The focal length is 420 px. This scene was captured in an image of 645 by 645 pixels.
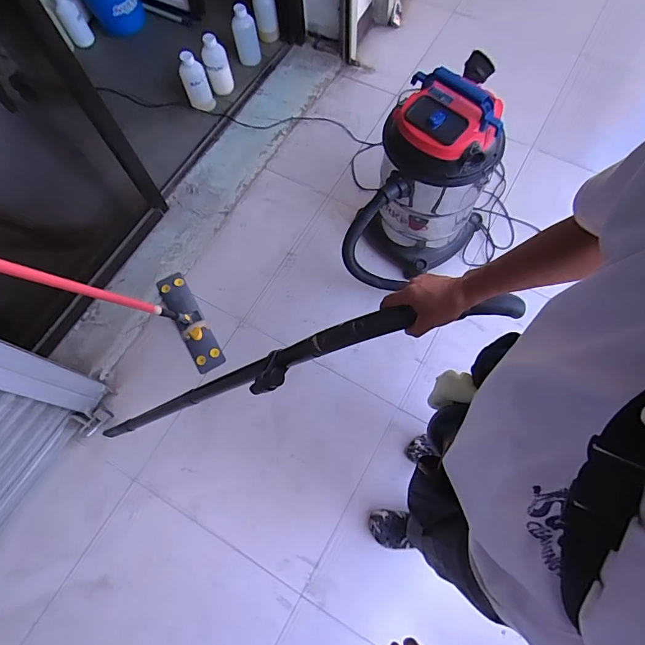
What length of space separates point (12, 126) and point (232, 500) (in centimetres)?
206.3

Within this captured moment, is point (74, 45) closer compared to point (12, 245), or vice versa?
point (12, 245)

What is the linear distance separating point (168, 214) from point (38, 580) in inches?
49.91

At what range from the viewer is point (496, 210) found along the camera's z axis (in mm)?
1595

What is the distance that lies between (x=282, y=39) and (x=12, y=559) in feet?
7.121

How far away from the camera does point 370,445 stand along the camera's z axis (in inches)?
52.02

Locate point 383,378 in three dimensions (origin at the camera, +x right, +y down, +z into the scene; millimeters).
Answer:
(200, 183, 1381)

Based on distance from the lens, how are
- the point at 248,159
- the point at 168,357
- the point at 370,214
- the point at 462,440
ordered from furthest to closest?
the point at 248,159 > the point at 168,357 > the point at 370,214 > the point at 462,440

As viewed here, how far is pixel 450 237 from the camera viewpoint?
1.449 m

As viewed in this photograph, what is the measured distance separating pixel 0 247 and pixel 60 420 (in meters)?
0.703

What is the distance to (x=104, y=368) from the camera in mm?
1437

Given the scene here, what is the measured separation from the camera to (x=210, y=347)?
1442 millimetres

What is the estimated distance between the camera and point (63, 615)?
119.1cm

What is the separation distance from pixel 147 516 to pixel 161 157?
1273 mm

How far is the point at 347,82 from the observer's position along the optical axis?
1.818 metres

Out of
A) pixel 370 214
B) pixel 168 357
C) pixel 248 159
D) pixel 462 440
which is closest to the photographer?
pixel 462 440

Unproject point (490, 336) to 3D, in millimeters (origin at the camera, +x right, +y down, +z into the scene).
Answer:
(542, 47, 1369)

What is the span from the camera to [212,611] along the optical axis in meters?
1.187

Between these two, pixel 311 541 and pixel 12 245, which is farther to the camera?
pixel 12 245

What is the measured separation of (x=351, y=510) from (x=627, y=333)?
1.157 m

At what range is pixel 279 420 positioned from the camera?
4.410ft

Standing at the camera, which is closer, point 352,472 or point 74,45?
point 352,472

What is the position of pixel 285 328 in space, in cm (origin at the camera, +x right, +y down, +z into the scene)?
(-12.9, 2.3, 147.9)
